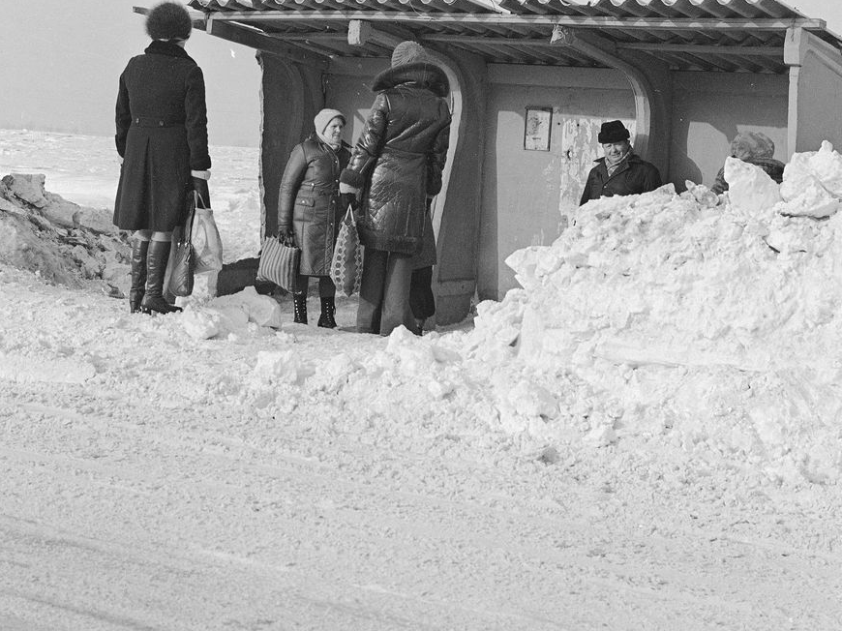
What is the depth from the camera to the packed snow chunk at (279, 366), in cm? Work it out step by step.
Edge pixels: (253, 367), (314, 370)
Actual size across the line of sight ≈ 31.2 cm
Apparent size = √((314 - 253)² + (370 - 367)²) = 61 px
Focal length ≈ 1230 px
Depth = focal length × actual size / apparent size = 1230 × 31.2 / 61 = 629.1 cm
